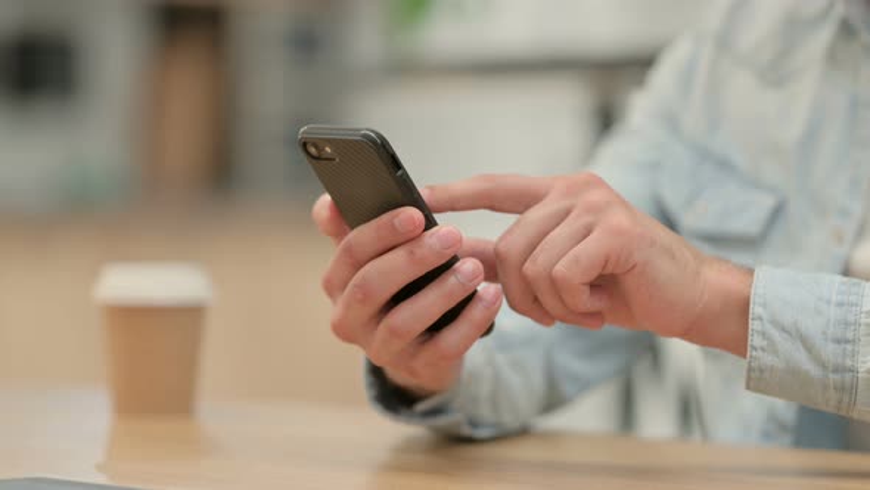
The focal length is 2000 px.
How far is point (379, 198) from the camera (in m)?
1.158
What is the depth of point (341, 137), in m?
1.118
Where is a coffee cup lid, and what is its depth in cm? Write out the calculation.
Position in the image: (152, 284)
Opposite edges: (95, 285), (210, 285)
Size in pixels = 210 - 95 = 115 px
True size: about 8.1 cm
Depth = focal length * true size / size in pixels = 2000 * 8.1 / 115 = 140.9 cm
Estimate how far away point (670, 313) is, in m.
1.211
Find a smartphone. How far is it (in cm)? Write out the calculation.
Position in the image: (370, 191)
Opposite edges: (319, 124), (484, 334)
Size in pixels = sqrt((484 - 319)^2 + (334 - 124)^2) = 267 px
True size: about 15.2 cm
Depth = focal length * true size / size in pixels = 2000 * 15.2 / 267 = 113.9 cm
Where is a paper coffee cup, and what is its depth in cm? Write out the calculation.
Position in the image: (152, 334)
Opposite edges: (152, 263), (152, 412)
Size in pixels = 412 - 263 = 149 px
True size: about 10.5 cm
Depth = focal length * true size / size in pixels = 2000 * 10.5 / 149 = 140.9 cm
